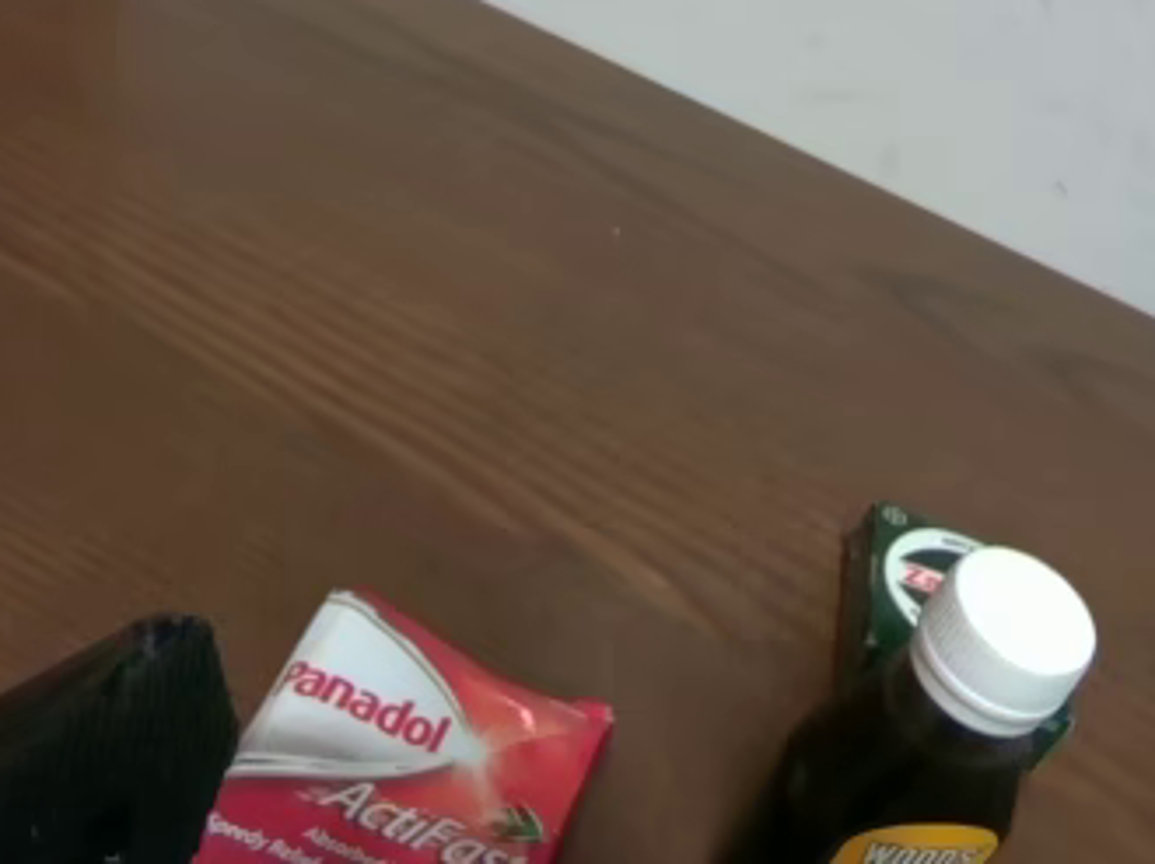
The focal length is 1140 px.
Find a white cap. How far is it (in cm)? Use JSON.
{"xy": [1006, 634], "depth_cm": 20.4}
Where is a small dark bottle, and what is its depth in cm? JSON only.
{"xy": [883, 809], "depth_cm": 21.7}
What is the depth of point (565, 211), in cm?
49.2
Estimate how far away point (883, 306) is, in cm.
52.1
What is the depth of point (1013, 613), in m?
0.208
